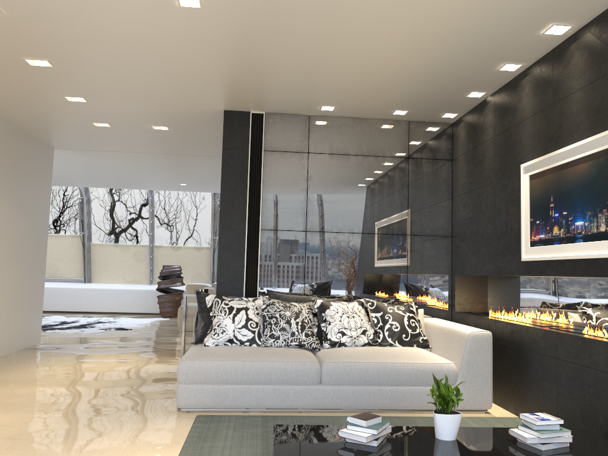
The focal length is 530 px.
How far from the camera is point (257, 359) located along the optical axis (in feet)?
14.1

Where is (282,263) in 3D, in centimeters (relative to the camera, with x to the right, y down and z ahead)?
(-23, 38, 574)

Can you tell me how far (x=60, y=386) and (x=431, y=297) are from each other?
389cm

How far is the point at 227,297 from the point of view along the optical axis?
5049 millimetres

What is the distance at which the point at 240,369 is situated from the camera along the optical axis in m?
4.24

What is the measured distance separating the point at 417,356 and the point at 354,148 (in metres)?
2.47

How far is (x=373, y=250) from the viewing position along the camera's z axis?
5.84 m

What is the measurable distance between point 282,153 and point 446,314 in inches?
101

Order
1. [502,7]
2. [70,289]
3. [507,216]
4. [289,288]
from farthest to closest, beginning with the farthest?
[70,289] → [289,288] → [507,216] → [502,7]

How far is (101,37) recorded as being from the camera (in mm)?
4073

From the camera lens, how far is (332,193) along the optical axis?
19.2 feet

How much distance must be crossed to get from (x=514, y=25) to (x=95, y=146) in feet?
20.0

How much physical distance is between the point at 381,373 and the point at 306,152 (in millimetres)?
2617

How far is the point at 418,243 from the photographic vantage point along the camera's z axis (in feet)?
19.4

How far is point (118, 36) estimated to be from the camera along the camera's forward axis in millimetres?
4042

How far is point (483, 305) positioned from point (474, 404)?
1632mm

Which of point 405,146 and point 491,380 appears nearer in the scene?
point 491,380

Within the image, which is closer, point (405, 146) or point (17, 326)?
point (405, 146)

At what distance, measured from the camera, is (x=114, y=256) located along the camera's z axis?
1323cm

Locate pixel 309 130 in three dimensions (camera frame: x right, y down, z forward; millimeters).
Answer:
(57, -1096, 5907)

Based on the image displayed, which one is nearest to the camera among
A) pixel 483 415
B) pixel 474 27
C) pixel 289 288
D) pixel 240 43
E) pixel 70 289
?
pixel 474 27

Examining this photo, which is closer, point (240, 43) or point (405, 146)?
point (240, 43)

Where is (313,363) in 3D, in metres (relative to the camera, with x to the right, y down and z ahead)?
(0.08, 1.11, 4.32)
